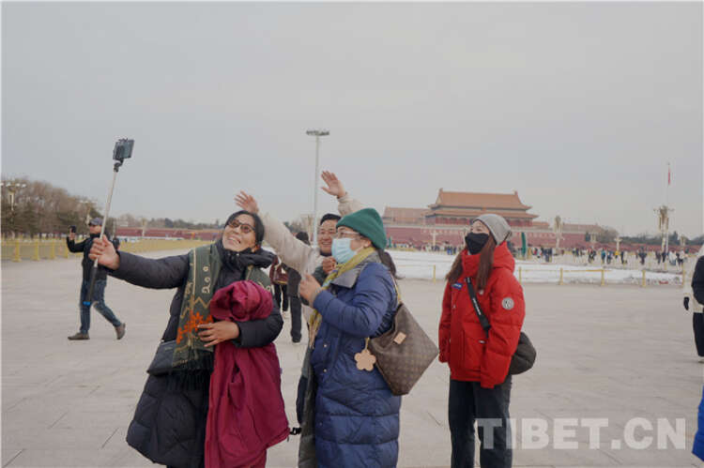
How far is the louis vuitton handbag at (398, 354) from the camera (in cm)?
290.0
